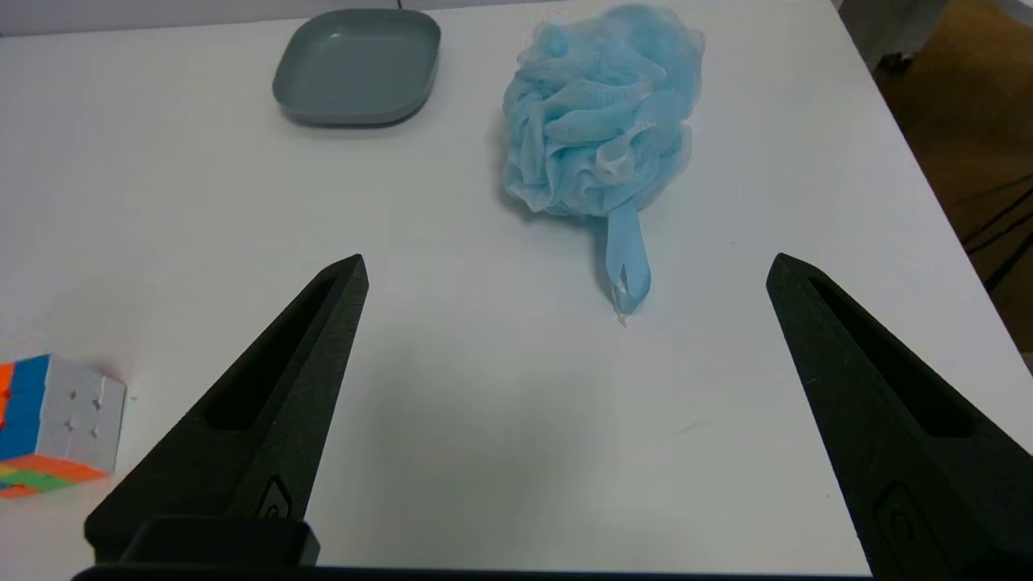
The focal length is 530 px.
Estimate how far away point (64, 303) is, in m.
0.356
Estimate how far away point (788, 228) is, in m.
0.358
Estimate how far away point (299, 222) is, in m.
0.380
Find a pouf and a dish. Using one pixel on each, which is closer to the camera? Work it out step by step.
Pouf: pixel (597, 114), depth ≈ 29.4 cm
Dish: pixel (358, 65), depth ≈ 45.5 cm
Comparison: 29.4 < 45.5
Answer: pouf
